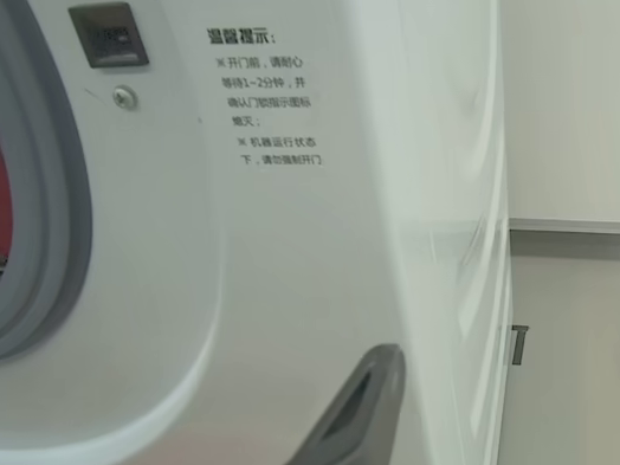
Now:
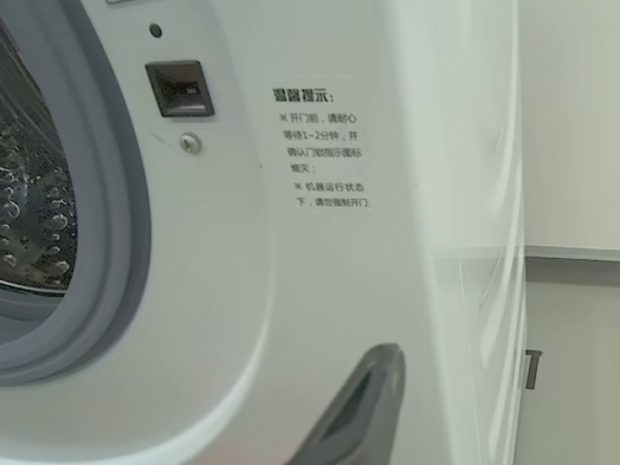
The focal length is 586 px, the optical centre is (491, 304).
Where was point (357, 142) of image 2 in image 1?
[305, 90]
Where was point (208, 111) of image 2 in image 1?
[141, 60]
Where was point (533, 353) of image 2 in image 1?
[519, 328]
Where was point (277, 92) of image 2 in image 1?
[212, 34]
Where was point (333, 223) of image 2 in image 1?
[284, 183]
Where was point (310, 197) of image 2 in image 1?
[256, 154]
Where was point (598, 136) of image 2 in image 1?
[583, 103]
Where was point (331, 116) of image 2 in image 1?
[274, 60]
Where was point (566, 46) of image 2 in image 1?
[549, 8]
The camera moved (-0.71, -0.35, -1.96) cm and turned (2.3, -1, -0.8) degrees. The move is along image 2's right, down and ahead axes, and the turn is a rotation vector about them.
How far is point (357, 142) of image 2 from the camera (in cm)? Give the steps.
In image 1: (305, 90)
Lens distortion: small
Corrected for the turn = (305, 90) rotated by (-2.3, 1, 0.8) degrees = (321, 115)
Disparity in x = 321 - 357 = -36 px
Pixels from centre = 321 - 491 = -170 px
Depth = (focal length * move right - pixels from centre * move ahead) / disparity = (586 * (-0.71) - (-170) * (-1.96)) / (-36) = (-416.06 - 333.2) / (-36) = -749.26 / (-36) = 20.8 cm
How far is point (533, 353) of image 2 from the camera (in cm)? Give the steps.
In image 1: (519, 328)
Lens distortion: small
Corrected for the turn = (519, 328) rotated by (-2.3, 1, 0.8) degrees = (529, 352)
Disparity in x = 529 - 533 = -4 px, too small to triangulate
Estimated depth: about 81.6 cm
